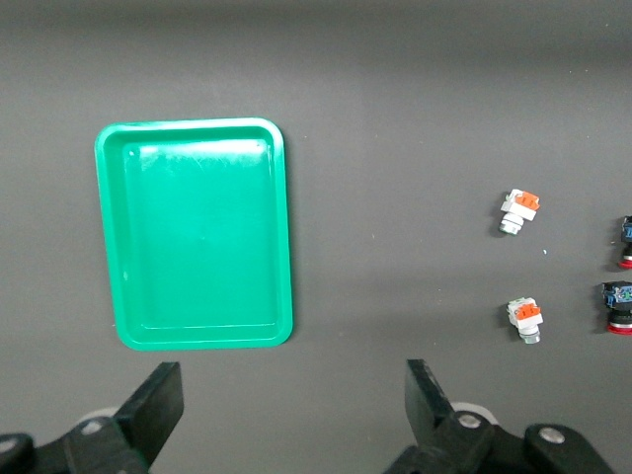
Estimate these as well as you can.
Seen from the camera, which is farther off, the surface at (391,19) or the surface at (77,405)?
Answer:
surface at (77,405)
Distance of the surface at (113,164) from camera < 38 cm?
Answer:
No.
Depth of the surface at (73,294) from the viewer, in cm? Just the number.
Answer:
58.6
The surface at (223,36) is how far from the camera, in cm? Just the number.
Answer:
53.1
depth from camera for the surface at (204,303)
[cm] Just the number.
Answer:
58.7
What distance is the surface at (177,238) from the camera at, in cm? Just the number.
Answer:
57.3
